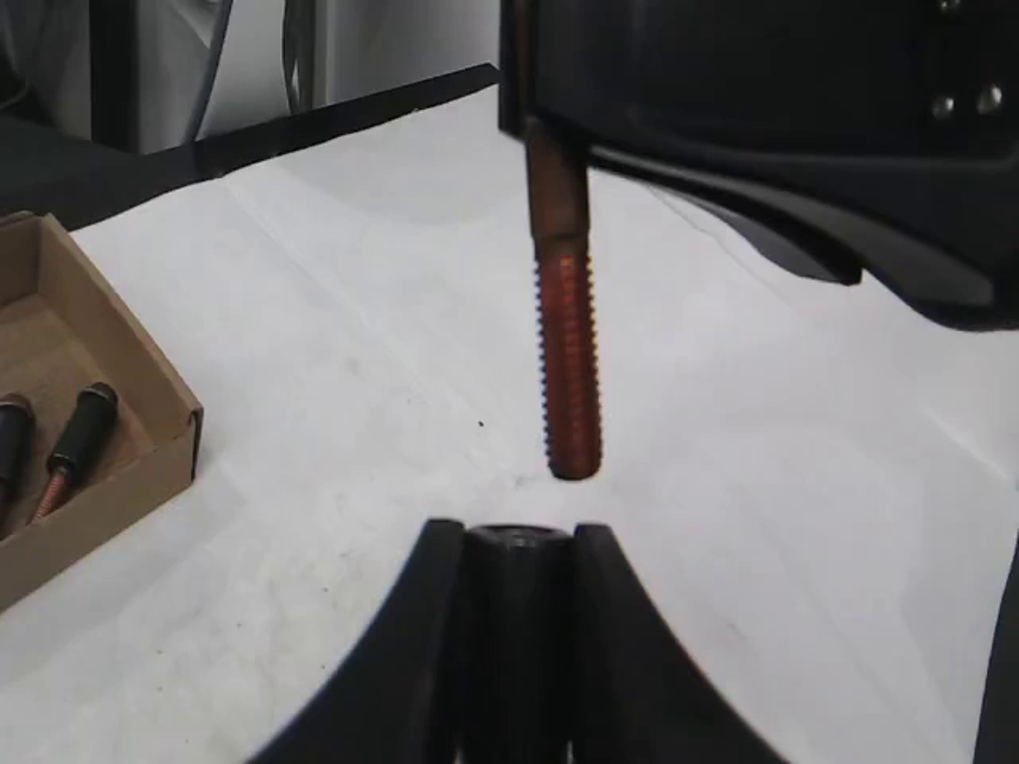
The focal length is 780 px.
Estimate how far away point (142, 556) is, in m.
0.312
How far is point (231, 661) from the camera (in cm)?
29.0
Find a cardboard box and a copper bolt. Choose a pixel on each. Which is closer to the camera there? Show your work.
Cardboard box: at (72, 335), depth ≈ 38.4 cm
Copper bolt: at (558, 167), depth ≈ 9.5 cm
Compare the depths: 9.5 < 38.4
Answer: copper bolt
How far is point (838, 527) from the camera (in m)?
0.427
